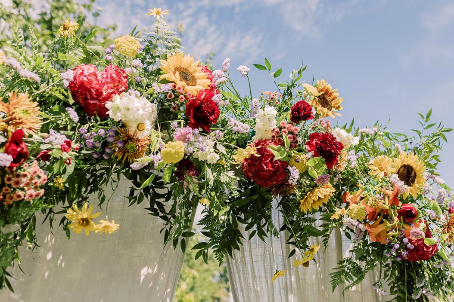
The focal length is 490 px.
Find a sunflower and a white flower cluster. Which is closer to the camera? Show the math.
Sunflower: pixel (185, 73), depth ≈ 115.0 cm
White flower cluster: pixel (133, 111), depth ≈ 99.8 cm
Comparison: 99.8 < 115.0
Closer: white flower cluster
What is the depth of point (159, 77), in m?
1.13
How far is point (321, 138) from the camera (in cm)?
122.1
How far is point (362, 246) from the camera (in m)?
1.35
